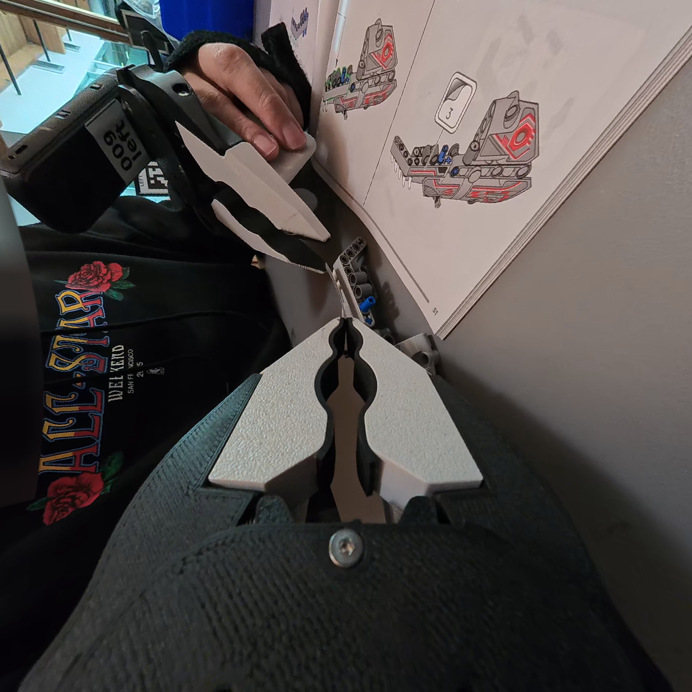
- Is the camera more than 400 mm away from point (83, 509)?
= nope
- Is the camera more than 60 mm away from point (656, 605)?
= yep
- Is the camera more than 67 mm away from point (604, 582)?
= yep
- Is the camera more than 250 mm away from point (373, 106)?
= nope
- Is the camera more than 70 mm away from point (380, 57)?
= yep
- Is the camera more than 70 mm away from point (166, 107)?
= yep
